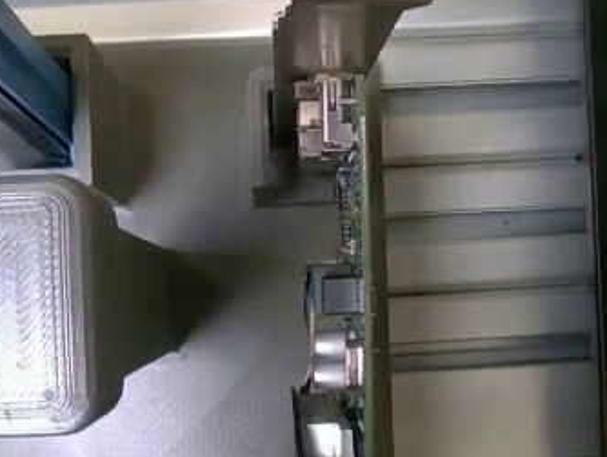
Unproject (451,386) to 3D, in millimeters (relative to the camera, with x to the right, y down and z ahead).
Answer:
(46, 49, 220)

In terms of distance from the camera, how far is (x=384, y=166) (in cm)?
22.6

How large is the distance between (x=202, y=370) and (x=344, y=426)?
76 millimetres

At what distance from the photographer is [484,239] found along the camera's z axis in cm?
22.5

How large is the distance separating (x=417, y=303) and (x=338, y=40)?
10.2cm

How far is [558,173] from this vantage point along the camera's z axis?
22.7 cm

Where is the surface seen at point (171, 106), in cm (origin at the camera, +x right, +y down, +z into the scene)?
(-3.9, -3.6, 21.8)

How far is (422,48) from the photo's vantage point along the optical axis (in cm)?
22.9

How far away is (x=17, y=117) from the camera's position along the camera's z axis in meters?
0.155

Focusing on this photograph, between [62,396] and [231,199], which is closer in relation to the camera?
[62,396]

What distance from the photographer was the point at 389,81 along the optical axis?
22.8 centimetres

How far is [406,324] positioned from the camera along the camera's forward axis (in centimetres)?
22.1

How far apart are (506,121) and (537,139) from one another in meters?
0.011

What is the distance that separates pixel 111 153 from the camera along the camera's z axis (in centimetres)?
20.1

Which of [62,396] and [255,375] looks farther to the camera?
[255,375]

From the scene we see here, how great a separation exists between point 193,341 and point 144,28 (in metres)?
0.097
